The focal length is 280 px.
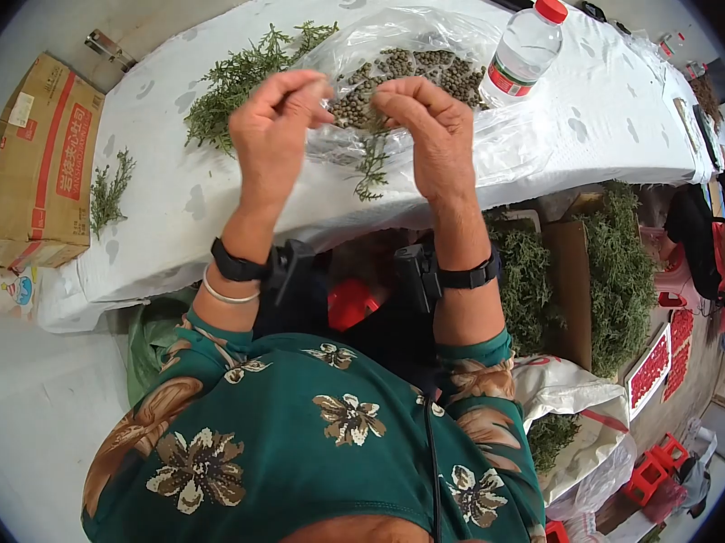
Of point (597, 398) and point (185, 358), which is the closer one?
point (185, 358)

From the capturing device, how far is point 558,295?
74.8 centimetres

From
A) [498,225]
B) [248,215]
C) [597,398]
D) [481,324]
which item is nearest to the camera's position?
[248,215]

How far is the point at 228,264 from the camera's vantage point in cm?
23.9

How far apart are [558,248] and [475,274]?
67.4 cm

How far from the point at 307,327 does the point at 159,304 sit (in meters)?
0.570

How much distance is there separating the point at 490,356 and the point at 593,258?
523 millimetres

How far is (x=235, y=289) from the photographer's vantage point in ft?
0.852

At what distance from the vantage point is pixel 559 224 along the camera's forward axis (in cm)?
66.2

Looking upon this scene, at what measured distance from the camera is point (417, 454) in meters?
0.195

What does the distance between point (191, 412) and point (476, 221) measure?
27.7cm

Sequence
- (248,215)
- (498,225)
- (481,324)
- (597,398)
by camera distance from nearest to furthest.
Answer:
(248,215) < (481,324) < (597,398) < (498,225)

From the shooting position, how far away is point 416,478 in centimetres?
16.8

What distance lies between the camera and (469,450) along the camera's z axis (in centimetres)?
20.4

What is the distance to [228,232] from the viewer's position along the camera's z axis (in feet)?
0.742

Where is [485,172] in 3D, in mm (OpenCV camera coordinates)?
(163, -131, 327)

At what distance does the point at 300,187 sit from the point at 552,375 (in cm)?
69.8

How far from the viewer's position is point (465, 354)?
30.2 centimetres

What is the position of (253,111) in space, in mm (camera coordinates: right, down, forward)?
(-79, -118, 168)

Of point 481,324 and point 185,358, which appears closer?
point 185,358

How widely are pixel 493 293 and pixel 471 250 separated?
74 mm

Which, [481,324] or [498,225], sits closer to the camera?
[481,324]

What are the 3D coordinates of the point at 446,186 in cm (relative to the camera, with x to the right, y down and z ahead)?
(6.6, -6.6, 20.2)
